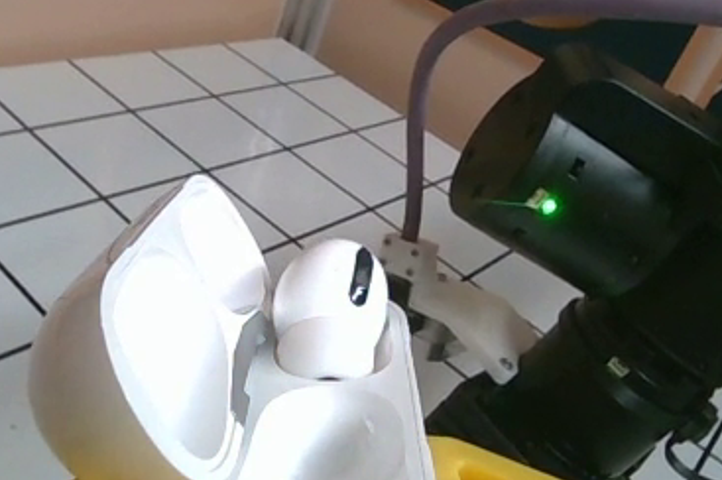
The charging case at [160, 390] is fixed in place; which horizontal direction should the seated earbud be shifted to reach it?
left

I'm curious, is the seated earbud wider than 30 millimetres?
no

